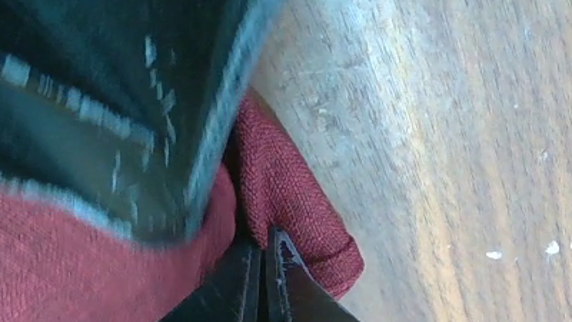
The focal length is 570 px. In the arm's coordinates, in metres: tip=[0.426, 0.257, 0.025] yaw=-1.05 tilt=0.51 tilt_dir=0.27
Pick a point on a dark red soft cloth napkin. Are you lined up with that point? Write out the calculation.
Dark red soft cloth napkin: pixel (17, 265)
Where the gripper would land: (258, 224)
Offset right in the image: about -0.067 m
Offset up in the image: about -0.008 m
Image right, in the arm's axes = (cos(yaw), sin(yaw)) = (cos(-1.05), sin(-1.05)) = (0.498, -0.867)
Image up, in the arm's axes = (-sin(yaw), cos(yaw)) = (0.867, 0.498)
Move = offset right * image right + offset up * image up = -0.067 * (0.498, -0.867) + (-0.008) * (0.867, 0.498) = (-0.040, 0.054) m
Goal = tip + move = (0.426, 0.257) + (-0.040, 0.054) = (0.386, 0.311) m
Distance to move = sqrt((-0.040)^2 + 0.054^2) = 0.067 m
Lined up (within 0.02 m)? 0.067 >= 0.02, so no
